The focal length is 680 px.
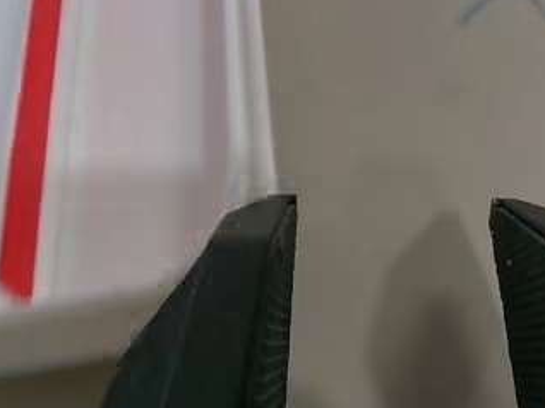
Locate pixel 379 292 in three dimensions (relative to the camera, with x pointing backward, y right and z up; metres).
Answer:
(-0.119, 0.019, -0.016)

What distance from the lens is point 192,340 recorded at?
6.7cm

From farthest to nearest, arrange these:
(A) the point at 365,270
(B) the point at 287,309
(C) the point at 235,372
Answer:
(A) the point at 365,270 → (B) the point at 287,309 → (C) the point at 235,372

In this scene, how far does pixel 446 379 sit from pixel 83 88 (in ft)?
0.311

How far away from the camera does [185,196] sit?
0.131 m

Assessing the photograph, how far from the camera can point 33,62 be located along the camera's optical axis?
0.469 feet

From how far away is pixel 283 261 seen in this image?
84 millimetres

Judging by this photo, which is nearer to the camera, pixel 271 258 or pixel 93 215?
pixel 271 258

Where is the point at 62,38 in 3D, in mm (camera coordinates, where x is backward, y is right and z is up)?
(-149, -45, 36)

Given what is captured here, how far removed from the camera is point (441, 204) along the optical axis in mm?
125

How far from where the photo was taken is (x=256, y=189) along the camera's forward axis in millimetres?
128

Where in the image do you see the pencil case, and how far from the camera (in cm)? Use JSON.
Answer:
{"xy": [23, 90], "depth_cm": 13.9}

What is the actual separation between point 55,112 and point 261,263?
8.4cm

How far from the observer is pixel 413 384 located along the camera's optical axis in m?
0.111

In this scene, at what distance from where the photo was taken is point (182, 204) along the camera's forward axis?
13.0cm

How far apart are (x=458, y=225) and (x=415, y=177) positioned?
1.3cm

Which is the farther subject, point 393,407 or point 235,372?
point 393,407
